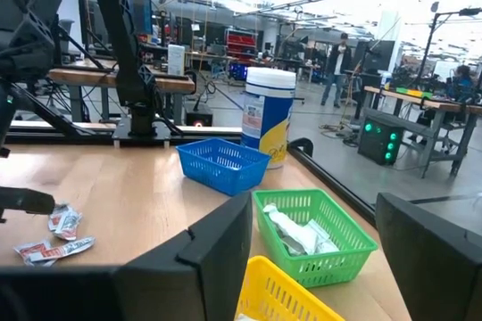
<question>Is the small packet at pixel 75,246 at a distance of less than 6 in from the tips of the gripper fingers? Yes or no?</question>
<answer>no</answer>
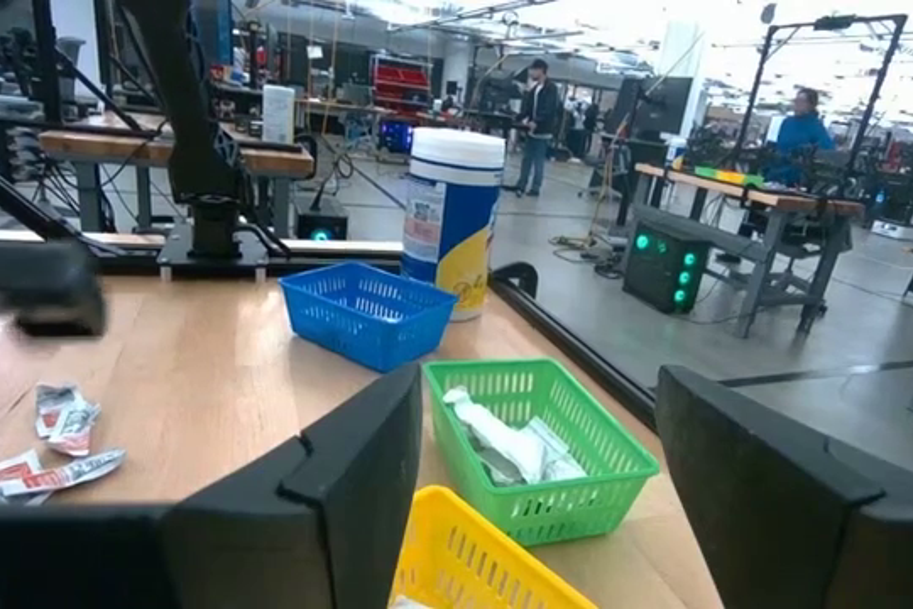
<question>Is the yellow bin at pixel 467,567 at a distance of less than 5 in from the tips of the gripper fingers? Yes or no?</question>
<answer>no</answer>
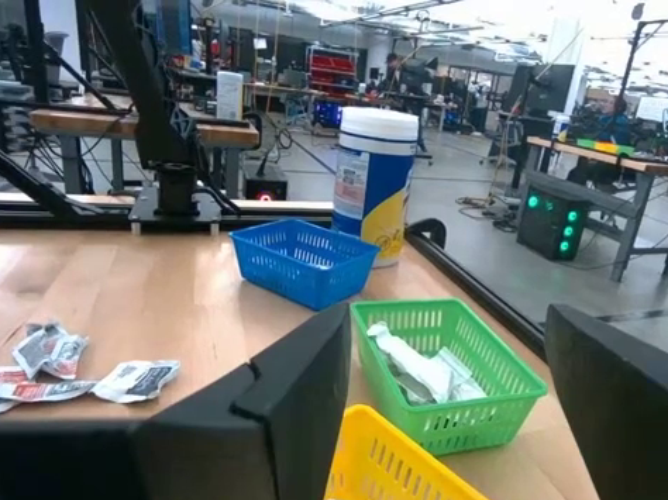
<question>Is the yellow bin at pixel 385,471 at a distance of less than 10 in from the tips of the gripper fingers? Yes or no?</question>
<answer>yes</answer>
